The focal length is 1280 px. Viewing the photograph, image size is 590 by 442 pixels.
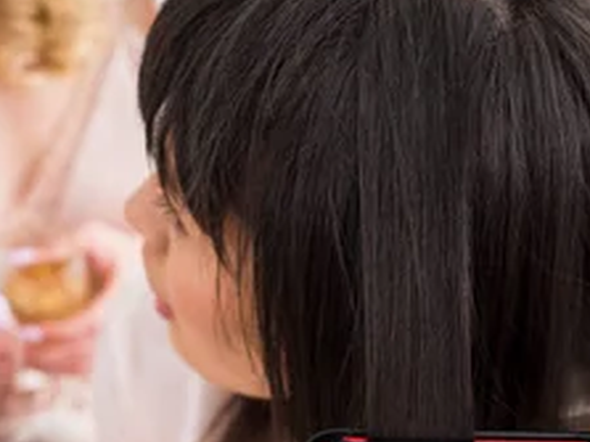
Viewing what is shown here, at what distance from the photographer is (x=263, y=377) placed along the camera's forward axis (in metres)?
0.61

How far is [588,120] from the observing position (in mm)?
548

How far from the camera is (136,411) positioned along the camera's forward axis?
891 mm

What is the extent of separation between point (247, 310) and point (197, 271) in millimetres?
33

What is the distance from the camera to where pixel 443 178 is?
0.52 metres

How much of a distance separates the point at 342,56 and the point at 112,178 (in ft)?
1.83

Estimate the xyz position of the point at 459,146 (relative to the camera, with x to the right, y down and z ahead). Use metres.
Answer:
(0.07, -0.03, 0.52)

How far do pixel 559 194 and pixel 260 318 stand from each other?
141mm

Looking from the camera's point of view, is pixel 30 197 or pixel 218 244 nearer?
pixel 218 244

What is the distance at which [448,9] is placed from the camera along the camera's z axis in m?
0.53

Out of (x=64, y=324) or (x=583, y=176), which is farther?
(x=64, y=324)

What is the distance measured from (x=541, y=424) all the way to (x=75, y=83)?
0.61 metres

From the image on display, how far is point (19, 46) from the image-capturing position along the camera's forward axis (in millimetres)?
1040

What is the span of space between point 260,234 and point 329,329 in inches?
2.1

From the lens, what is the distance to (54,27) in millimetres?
1048

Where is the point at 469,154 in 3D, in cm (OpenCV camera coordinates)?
(7, -3, 52)

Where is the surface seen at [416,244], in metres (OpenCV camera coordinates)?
(0.05, 0.01, 0.52)

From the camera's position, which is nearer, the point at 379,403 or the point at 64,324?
the point at 379,403

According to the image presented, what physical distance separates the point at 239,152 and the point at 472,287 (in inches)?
4.5

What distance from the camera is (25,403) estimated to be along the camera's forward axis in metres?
0.96

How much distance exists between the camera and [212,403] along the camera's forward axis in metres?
0.79
